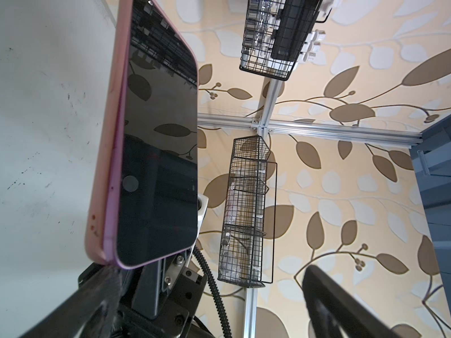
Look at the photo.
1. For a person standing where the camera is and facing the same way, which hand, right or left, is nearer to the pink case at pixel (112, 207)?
Left.
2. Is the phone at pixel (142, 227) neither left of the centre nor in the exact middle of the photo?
No.
